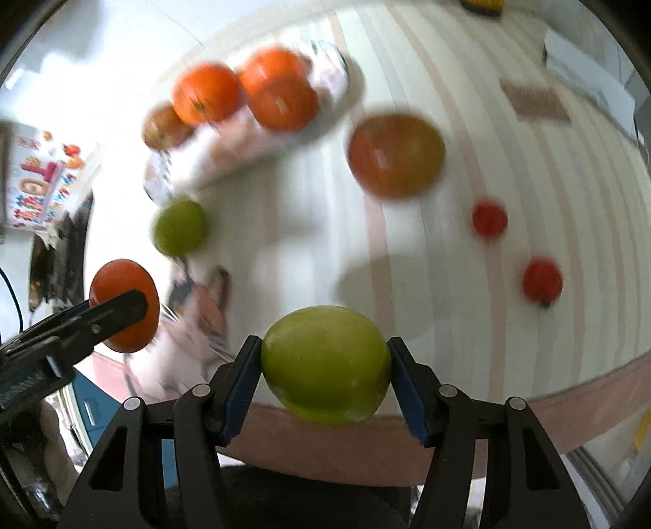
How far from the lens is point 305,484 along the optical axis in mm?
177

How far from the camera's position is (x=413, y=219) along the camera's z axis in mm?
169

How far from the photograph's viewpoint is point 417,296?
0.167 m

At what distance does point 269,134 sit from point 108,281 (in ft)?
0.608

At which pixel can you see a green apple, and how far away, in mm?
(326, 379), 83 mm

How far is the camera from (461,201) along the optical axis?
0.517 ft

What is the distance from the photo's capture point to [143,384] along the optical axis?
0.911 ft

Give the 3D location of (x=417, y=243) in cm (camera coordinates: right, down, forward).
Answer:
(6.6, -2.3, 16.8)

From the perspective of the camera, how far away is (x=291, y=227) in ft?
0.661

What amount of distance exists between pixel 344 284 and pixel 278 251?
0.202 feet

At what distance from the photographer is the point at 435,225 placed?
164mm

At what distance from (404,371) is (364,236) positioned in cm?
11.6

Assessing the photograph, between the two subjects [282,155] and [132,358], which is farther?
[132,358]

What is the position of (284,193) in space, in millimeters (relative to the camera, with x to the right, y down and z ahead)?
(-34, -71, 206)

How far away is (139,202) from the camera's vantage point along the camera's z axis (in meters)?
0.298

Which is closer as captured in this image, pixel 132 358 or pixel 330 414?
pixel 330 414

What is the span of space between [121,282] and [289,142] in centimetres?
17.2

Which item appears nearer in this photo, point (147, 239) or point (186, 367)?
point (186, 367)
